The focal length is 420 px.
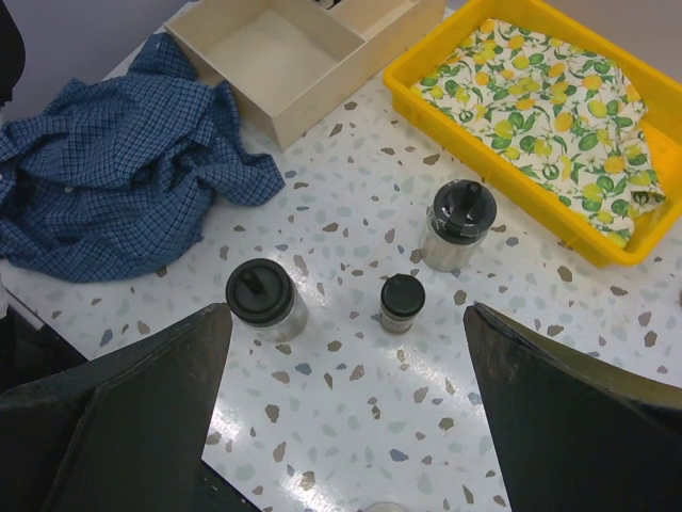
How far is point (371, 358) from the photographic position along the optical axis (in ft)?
1.540

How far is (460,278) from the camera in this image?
1.632ft

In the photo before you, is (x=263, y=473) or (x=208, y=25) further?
(x=208, y=25)

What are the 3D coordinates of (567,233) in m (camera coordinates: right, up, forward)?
(0.256, 0.035, 0.489)

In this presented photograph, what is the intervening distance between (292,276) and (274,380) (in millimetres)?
121

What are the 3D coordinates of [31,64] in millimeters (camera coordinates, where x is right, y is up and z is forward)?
(-427, 266, 556)

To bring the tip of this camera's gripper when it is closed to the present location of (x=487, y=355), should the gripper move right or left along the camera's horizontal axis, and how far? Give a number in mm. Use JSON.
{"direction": "right", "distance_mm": 43}

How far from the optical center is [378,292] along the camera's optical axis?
495mm

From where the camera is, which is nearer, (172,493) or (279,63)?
(172,493)

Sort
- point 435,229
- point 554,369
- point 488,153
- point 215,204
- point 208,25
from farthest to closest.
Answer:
point 208,25 → point 215,204 → point 488,153 → point 435,229 → point 554,369

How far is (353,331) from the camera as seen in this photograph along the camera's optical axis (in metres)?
0.481

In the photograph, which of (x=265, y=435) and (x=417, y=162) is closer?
(x=265, y=435)

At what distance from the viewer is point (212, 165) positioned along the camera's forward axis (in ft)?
1.598

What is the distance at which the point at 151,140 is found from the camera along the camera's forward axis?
483mm

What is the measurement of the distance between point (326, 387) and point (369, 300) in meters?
0.110

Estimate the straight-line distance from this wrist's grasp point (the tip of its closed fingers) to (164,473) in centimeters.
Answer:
7.4

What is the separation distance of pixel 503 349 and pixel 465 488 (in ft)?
1.249

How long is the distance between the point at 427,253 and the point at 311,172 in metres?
0.191

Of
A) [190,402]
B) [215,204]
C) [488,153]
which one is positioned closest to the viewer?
[190,402]

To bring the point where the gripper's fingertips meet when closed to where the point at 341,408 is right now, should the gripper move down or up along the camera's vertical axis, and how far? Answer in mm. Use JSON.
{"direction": "down", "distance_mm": 139}

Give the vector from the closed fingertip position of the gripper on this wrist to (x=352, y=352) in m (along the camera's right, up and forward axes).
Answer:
(0.005, -0.083, 0.323)

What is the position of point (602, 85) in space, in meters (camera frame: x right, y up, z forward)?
(0.305, 0.212, 0.499)

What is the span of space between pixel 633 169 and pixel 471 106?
217mm

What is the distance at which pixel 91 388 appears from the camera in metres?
0.073

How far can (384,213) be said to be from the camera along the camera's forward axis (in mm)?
530

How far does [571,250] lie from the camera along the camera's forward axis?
1.654 feet

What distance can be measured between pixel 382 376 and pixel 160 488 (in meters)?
0.382
